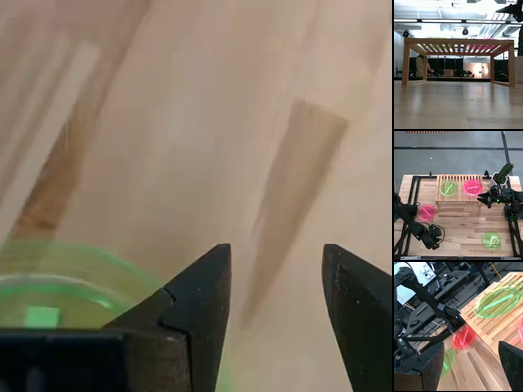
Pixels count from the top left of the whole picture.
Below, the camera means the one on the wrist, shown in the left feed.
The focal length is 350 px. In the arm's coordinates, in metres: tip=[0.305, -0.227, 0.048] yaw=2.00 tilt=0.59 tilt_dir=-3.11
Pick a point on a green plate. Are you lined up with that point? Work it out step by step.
Green plate: pixel (2, 285)
Going straight down, the gripper lands at: (237, 263)
Offset right in the picture ≈ -0.100 m
Offset up in the picture ≈ -0.009 m
Picture right, in the arm's axes = (cos(yaw), sin(yaw)) = (cos(2.00), sin(2.00)) = (-0.416, 0.909)
Picture up, in the arm's axes = (-sin(yaw), cos(yaw)) = (-0.909, -0.416)
Move = offset right × picture right + offset up × picture up = -0.100 × (-0.416, 0.909) + (-0.009) × (-0.909, -0.416) = (0.050, -0.087) m
New position = tip + move = (0.305, -0.227) + (0.050, -0.087) = (0.355, -0.314) m
Length of the move = √(0.050² + (-0.087)²) = 0.100 m
Lined up (within 0.02 m)? 0.100 ≥ 0.02, so no
